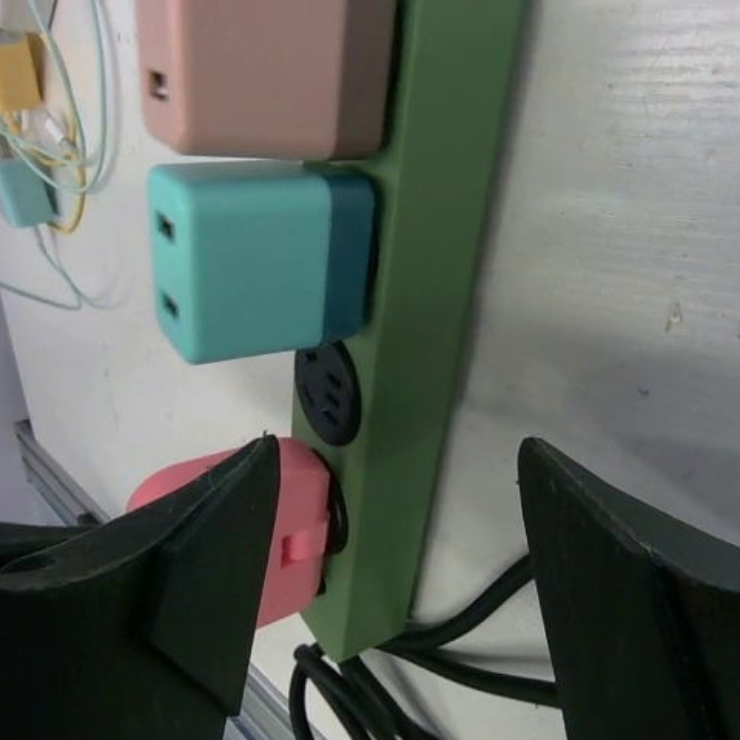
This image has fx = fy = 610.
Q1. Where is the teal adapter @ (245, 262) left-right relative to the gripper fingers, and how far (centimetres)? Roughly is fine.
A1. Left by 3cm

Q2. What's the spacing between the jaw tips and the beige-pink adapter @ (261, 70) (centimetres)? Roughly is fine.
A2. About 9cm

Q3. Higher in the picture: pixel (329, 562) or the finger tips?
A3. The finger tips

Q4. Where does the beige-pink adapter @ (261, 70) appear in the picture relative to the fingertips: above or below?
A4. Above

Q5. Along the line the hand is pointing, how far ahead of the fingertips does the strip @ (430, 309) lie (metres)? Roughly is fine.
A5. About 0.03m

